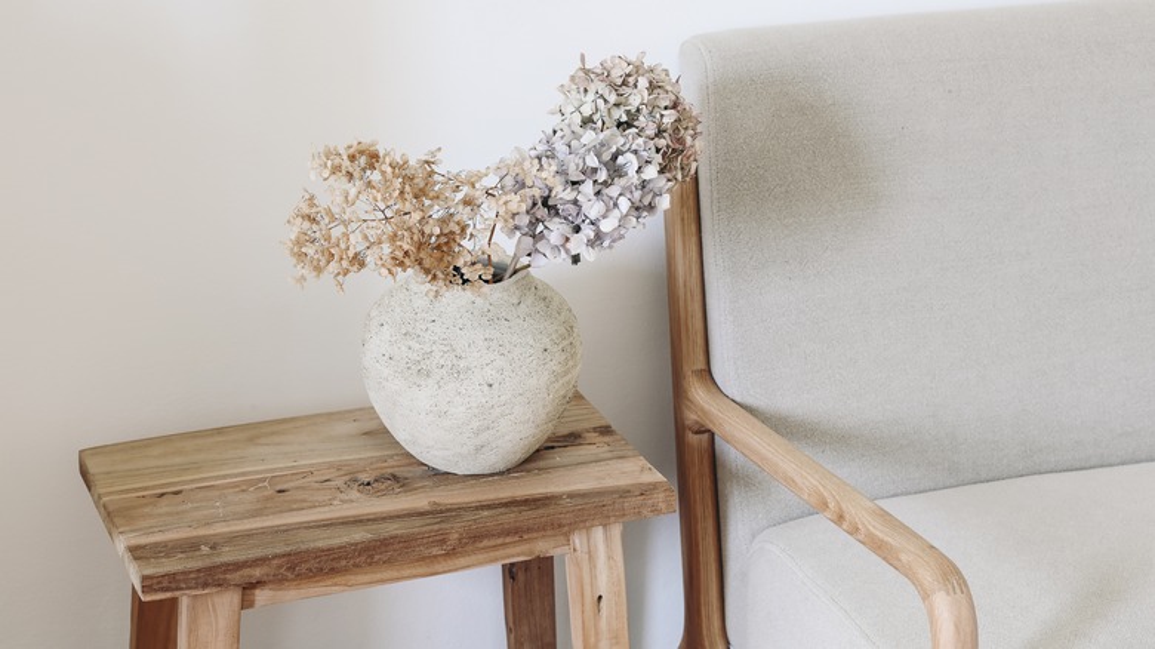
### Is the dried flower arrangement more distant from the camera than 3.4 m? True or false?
False.

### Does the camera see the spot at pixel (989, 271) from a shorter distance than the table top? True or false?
False.

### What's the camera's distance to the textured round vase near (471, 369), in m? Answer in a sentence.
The camera is 1.59 m from the textured round vase near (471, 369).

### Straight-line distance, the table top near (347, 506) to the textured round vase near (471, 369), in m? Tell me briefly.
0.16 m or so.

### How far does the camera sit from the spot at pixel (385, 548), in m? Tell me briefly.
Roughly 1.54 m from the viewpoint.

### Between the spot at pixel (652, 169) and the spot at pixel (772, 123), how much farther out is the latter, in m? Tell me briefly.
Around 0.31 m, I think.

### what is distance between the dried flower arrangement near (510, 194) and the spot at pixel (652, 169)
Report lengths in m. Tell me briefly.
approx 0.12 m

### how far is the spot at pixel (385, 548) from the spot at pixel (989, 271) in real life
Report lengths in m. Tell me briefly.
Estimated: 0.73 m.

